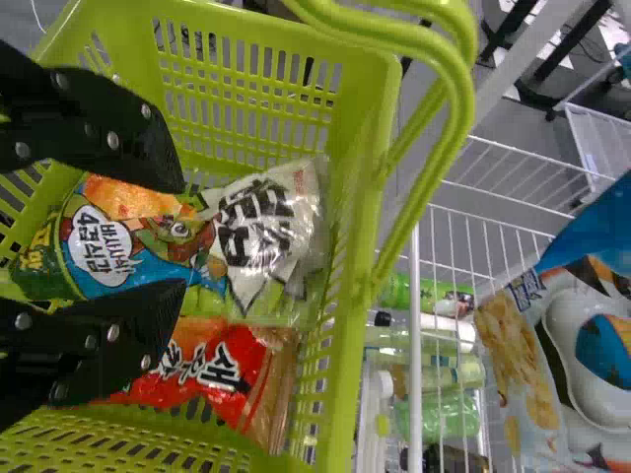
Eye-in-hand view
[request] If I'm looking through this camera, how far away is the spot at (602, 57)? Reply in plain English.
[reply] Around 215.0 centimeters.
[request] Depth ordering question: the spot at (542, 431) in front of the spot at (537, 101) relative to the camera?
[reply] yes
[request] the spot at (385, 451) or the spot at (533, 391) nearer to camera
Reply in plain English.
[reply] Looks like the spot at (533, 391).
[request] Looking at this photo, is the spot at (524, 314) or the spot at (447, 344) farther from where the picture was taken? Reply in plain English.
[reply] The spot at (447, 344) is farther.
